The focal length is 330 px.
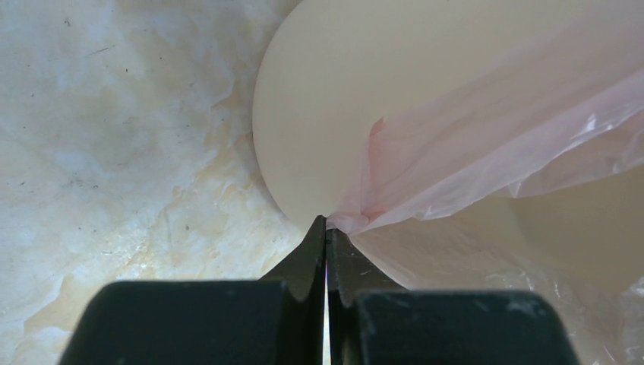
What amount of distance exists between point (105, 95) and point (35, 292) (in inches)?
4.17

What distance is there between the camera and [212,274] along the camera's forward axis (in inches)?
9.04

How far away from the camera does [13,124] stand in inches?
5.85

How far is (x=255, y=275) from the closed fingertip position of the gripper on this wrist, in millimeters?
130

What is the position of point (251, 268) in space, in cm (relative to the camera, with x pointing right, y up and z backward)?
(-5.8, -6.6, -25.1)

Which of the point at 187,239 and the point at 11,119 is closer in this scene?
the point at 11,119

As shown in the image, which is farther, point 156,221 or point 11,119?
point 156,221

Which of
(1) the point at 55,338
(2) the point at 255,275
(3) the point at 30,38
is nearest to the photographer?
(3) the point at 30,38

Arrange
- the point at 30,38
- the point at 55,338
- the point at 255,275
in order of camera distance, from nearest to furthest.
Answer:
the point at 30,38, the point at 55,338, the point at 255,275

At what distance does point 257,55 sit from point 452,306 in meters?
0.225

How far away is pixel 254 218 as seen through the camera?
245mm

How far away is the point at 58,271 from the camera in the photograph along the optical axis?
0.169 metres

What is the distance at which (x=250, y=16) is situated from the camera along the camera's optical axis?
0.216 meters

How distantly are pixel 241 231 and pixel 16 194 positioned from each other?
0.406 ft

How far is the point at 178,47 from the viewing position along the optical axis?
0.190 meters

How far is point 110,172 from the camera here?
0.581ft

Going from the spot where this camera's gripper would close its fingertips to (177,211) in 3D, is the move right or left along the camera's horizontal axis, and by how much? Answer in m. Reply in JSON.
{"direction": "left", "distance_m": 0.094}

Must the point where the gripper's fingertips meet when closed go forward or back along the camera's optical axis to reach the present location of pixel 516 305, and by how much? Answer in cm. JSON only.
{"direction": "back", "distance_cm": 11.7}

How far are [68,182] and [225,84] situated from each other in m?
0.103

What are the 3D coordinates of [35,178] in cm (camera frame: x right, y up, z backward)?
(-14.1, 0.2, -15.6)

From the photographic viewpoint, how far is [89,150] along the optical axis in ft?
0.555

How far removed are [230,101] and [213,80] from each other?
1.7 centimetres

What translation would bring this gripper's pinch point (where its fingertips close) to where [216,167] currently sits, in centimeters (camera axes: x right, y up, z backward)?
(-7.4, 2.9, -6.9)

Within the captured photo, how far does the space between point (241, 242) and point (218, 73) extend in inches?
4.67

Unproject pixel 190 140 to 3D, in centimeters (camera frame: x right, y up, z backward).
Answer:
(-8.5, 2.6, -20.4)

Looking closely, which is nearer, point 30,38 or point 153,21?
point 30,38

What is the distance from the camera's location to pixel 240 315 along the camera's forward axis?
31 mm
